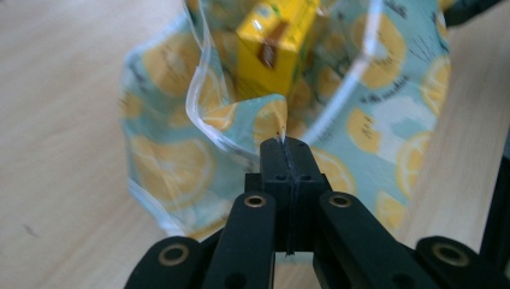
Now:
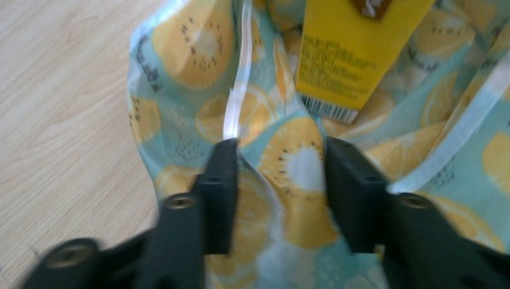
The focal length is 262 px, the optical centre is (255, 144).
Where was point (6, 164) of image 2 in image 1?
[9, 163]
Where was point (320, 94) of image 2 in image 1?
hidden
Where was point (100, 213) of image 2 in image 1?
[88, 199]
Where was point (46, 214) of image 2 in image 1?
[41, 201]
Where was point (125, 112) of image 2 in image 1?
[114, 128]
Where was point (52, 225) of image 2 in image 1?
[46, 209]
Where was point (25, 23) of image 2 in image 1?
[36, 61]
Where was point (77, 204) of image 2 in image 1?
[69, 193]
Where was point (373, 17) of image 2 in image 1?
[271, 67]
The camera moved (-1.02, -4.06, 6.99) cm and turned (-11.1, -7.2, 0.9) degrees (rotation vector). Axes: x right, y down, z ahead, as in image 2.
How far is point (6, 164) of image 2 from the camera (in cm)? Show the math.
Same point in image 1: (9, 163)
Lens distortion: small
Corrected for the turn = (9, 163) rotated by (11.1, 7.2, -0.9) degrees = (64, 116)
Disparity in x = 64 - 6 = 58 px
Pixels from centre = 64 - 255 = -191 px
Depth = (focal length * move right - pixels from centre * move ahead) / disparity = (262 * (-1.02) - (-191) * 6.99) / 58 = (-267.24 - (-1335.09)) / 58 = 1067.85 / 58 = 18.4 cm
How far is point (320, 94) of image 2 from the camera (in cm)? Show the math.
Same point in image 1: hidden, so can't triangulate
Depth by eye: about 14.8 cm
